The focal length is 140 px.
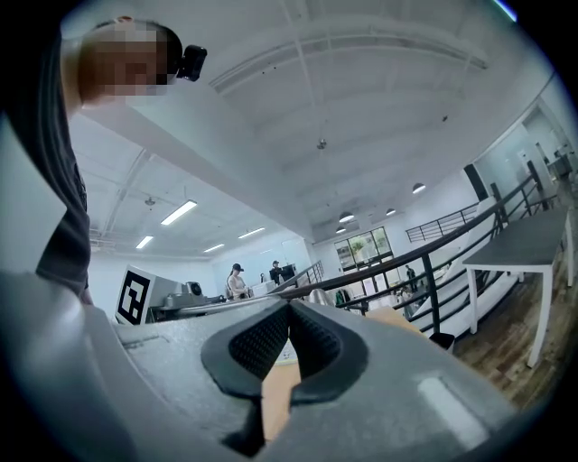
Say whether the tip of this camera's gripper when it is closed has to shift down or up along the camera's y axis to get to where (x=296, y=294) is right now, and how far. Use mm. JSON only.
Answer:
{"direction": "down", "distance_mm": 501}

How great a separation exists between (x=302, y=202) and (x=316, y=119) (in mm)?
3238

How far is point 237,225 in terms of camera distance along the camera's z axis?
17.931 ft

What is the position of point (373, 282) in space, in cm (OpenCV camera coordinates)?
(469.9, 297.1, 681.9)

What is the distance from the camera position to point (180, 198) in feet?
9.78

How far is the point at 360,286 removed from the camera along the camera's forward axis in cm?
695.7

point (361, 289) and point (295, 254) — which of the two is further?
point (361, 289)

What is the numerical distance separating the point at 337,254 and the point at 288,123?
6020 mm

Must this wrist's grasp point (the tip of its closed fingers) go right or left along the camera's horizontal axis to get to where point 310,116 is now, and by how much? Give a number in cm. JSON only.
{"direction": "right", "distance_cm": 35.6}

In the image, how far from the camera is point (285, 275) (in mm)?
3836

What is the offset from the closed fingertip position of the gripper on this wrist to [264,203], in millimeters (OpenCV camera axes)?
(-373, -441, 1768)

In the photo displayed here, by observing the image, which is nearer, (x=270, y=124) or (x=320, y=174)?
(x=270, y=124)

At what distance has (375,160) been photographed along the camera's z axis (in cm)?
368.4

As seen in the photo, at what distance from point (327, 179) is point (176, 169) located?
4.09m

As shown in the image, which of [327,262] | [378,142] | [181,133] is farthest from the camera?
[327,262]

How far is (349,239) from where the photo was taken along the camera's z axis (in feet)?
22.20

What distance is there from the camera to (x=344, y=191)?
515.9 cm

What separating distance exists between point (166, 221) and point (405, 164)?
25.312 ft

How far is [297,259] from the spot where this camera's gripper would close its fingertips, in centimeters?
534.8

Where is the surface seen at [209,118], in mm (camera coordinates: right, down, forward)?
(-798, -1107, 994)

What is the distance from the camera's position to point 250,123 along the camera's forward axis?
1907 mm

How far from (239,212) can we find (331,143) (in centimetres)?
363.0

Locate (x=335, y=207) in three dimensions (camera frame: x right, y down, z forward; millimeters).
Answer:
(1981, -1028, 5868)

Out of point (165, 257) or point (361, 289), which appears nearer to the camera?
point (165, 257)

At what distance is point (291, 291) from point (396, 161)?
5.60 m

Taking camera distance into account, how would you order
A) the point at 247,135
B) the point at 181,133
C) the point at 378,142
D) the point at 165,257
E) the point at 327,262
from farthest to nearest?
the point at 327,262 → the point at 165,257 → the point at 378,142 → the point at 247,135 → the point at 181,133

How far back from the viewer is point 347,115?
2091 mm
